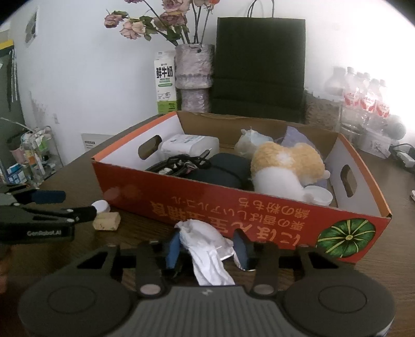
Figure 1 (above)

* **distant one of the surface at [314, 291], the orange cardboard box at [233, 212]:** the orange cardboard box at [233, 212]
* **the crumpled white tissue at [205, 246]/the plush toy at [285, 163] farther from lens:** the plush toy
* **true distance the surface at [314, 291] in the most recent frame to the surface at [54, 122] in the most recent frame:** 71.3 inches
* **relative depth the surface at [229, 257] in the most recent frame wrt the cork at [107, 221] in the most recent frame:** -1.2 inches
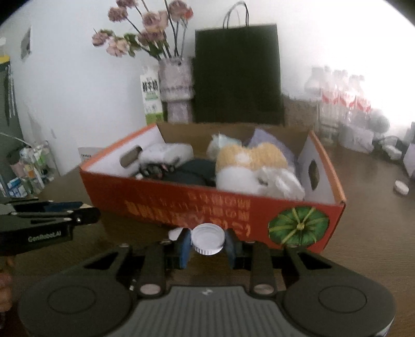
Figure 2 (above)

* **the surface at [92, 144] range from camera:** 40.6 inches
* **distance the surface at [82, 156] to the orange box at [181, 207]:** 50.9 inches
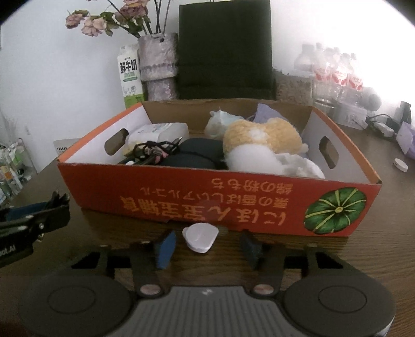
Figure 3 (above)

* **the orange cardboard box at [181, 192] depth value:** 6.1 inches
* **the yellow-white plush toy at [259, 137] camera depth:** 8.0 inches
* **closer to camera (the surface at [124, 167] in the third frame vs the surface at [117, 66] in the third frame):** the surface at [124, 167] in the third frame
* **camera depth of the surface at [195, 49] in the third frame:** 16.8 inches
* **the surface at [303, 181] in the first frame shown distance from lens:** 8.8 inches
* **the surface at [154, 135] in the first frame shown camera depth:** 12.3 inches
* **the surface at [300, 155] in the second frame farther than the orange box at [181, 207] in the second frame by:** 5.7 inches
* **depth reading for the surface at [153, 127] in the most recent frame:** 11.4 inches
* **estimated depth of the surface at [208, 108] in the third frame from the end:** 23.4 inches
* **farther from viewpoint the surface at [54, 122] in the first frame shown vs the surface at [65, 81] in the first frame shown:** the surface at [54, 122] in the first frame shown
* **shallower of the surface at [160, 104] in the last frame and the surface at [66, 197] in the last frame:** the surface at [66, 197] in the last frame
